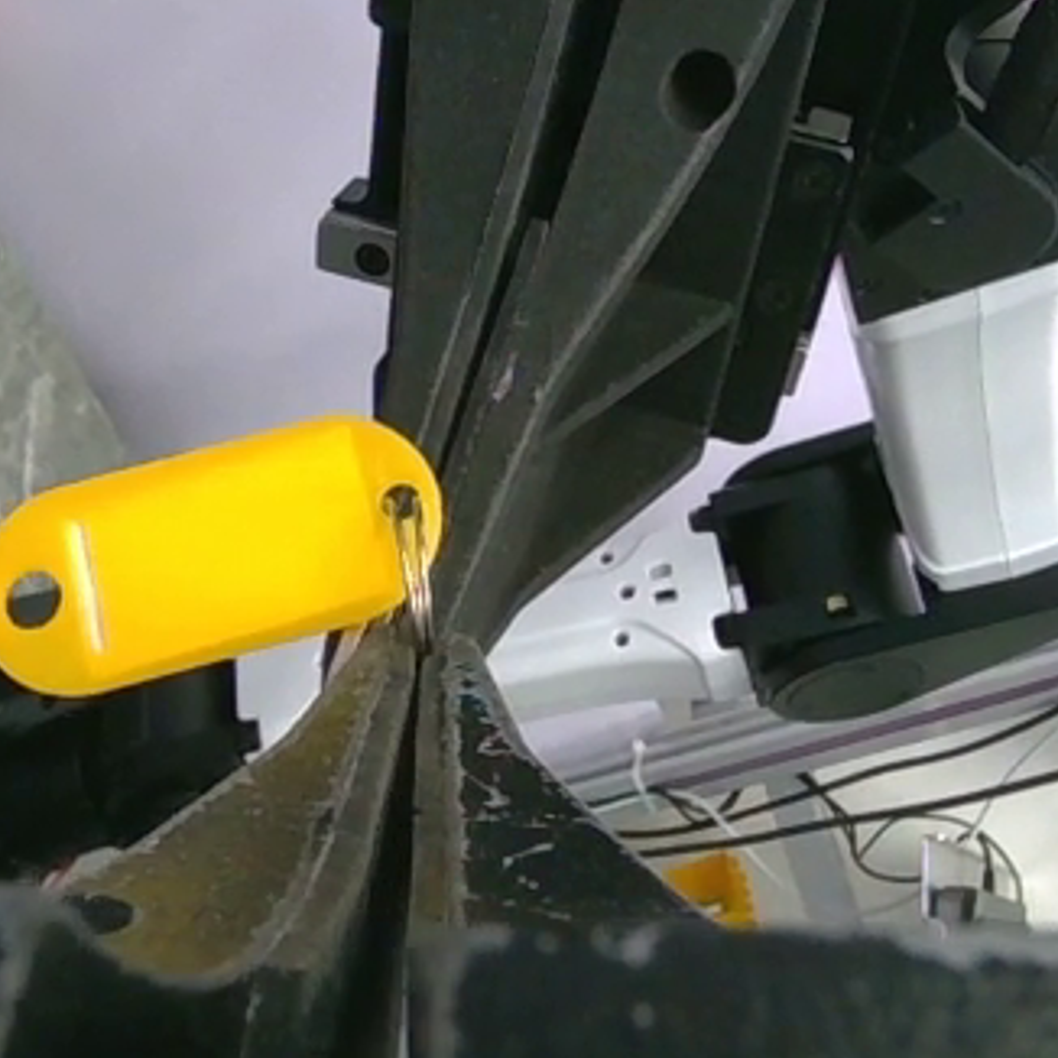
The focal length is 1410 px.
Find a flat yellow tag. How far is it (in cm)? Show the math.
Pixel: (193, 553)
Edge pixels: (180, 456), (232, 657)
Size in the image = √((232 − 180)² + (657 − 456)²) = 208 px
True size ≈ 2.1 cm
Depth = focal length × true size ÷ size in the image = 1410 × 2.1 ÷ 208 = 14.2 cm
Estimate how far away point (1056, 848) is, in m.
1.057
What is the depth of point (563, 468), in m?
0.184
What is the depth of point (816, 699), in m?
0.514
